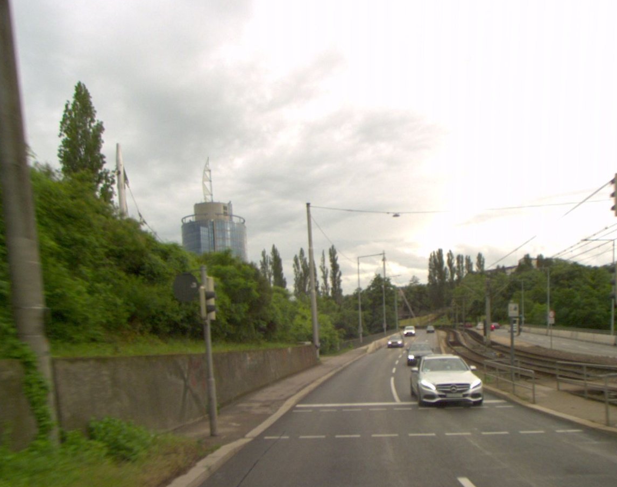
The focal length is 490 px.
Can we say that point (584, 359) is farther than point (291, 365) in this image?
Yes

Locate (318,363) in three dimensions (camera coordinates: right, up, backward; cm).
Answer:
(70, -810, -3244)

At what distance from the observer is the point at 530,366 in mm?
27865

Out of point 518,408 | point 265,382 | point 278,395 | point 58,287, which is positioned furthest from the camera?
point 265,382

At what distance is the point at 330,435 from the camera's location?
9.75m

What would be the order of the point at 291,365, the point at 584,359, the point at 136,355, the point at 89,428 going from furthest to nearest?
the point at 584,359
the point at 291,365
the point at 136,355
the point at 89,428

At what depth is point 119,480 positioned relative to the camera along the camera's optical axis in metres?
5.78

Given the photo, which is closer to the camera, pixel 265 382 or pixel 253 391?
pixel 253 391

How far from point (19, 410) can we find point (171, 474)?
196 cm

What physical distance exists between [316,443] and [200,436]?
2.79 m

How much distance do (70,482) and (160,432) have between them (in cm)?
469

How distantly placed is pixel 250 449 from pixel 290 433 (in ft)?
5.79

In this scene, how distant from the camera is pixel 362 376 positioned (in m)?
26.4

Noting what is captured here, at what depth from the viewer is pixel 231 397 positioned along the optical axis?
1466 cm

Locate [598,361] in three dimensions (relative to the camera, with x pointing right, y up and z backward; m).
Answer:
(17.31, -6.88, -27.47)

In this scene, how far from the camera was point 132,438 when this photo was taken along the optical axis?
7045mm

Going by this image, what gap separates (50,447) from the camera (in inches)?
241

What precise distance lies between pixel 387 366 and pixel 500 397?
17.6 meters

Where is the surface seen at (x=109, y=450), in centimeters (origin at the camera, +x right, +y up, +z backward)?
(-281, -289, -657)

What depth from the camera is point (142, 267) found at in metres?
16.3

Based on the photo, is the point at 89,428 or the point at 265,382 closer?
the point at 89,428

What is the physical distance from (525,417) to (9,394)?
36.0ft

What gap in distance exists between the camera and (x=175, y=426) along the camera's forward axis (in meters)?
10.2
